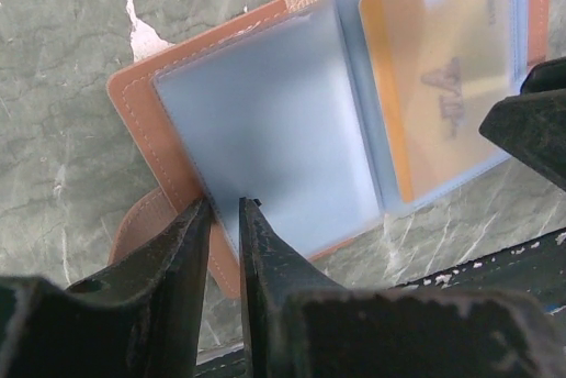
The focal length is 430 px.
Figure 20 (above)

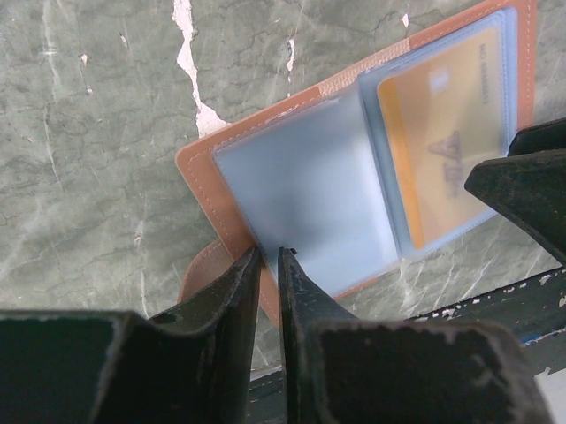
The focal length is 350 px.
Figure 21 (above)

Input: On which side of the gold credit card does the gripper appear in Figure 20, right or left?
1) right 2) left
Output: 2
